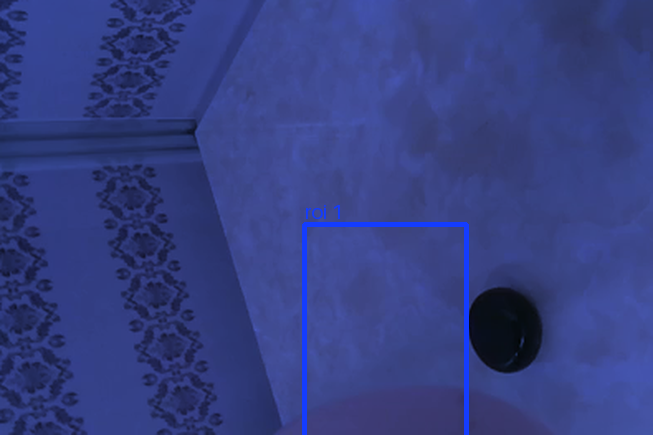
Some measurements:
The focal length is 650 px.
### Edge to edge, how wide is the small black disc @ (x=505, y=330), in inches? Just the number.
1.7

